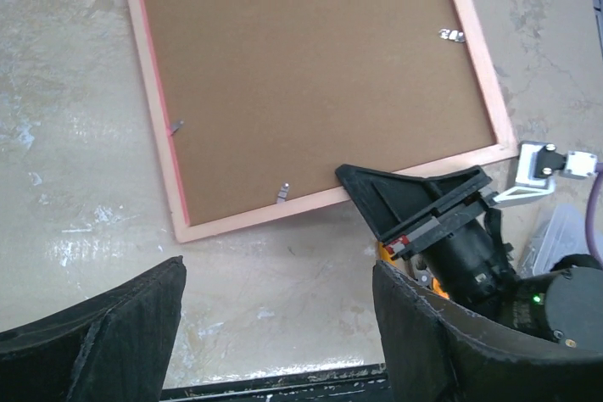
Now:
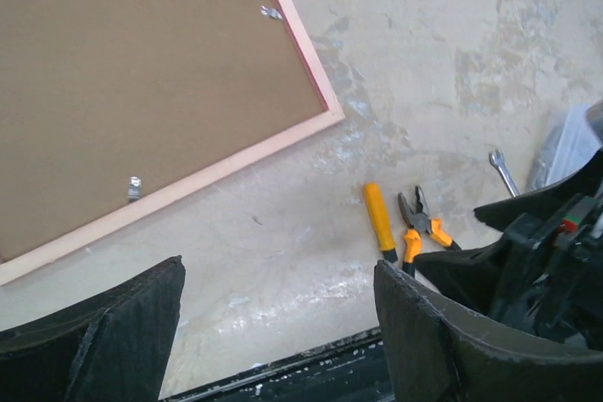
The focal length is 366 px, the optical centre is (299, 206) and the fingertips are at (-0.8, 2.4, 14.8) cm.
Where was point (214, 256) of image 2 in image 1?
[253, 272]
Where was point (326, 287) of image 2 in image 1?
[339, 318]
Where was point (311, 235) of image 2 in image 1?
[332, 271]
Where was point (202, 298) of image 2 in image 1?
[237, 305]
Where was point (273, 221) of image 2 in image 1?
[303, 254]
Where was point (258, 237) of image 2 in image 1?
[289, 264]
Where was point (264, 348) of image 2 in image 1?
[279, 360]
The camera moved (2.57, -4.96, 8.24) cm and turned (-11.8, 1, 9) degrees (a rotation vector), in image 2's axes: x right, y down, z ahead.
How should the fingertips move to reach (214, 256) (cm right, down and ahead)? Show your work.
In image 1: (253, 272)
Lens distortion: small
Without the rotation = (253, 272) rotated by (11.8, -1, -9) degrees = (252, 203)
Shift in y = 203 − 256 = -53 px
Pixels from centre = 203 − 206 = -3 px
Depth = (focal length × move down − pixels from centre × move ahead) ÷ shift = (366 × (-4.96) − (-3) × 8.24) ÷ (-53) = (-1815.36 − (-24.72)) ÷ (-53) = -1790.64 ÷ (-53) = 33.8 cm
Right of the camera = (x − centre x) × depth ÷ focal length = (214 − 299) × 33.8 ÷ 366 = -7.8 cm
Down from the camera = (y − centre y) × depth ÷ focal length = (256 − 206) × 33.8 ÷ 366 = 4.6 cm
From the fingertips = (right, down, depth) − fingertips = (-7.8, 4.6, 33.8) − (-0.8, 2.4, 14.8) = (-7.0, 2.2, 19.0) cm
Between the fingers? no
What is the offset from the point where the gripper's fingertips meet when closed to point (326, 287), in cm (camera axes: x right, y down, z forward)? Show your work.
In image 1: (339, 318)
Lens distortion: small
Without the rotation = (339, 318) rotated by (11.8, -1, -9) degrees = (342, 233)
Shift in y = 233 − 287 = -54 px
Pixels from centre = 233 − 206 = 27 px
Depth = (focal length × move down − pixels from centre × move ahead) ÷ shift = (366 × (-4.96) − 27 × 8.24) ÷ (-54) = (-1815.36 − 222.48) ÷ (-54) = -2037.84 ÷ (-54) = 37.7 cm
Right of the camera = (x − centre x) × depth ÷ focal length = (326 − 299) × 37.7 ÷ 366 = 2.8 cm
Down from the camera = (y − centre y) × depth ÷ focal length = (287 − 206) × 37.7 ÷ 366 = 8.3 cm
From the fingertips = (right, down, depth) − fingertips = (2.8, 8.3, 37.7) − (-0.8, 2.4, 14.8) = (3.6, 5.9, 22.9) cm
Between the fingers? no
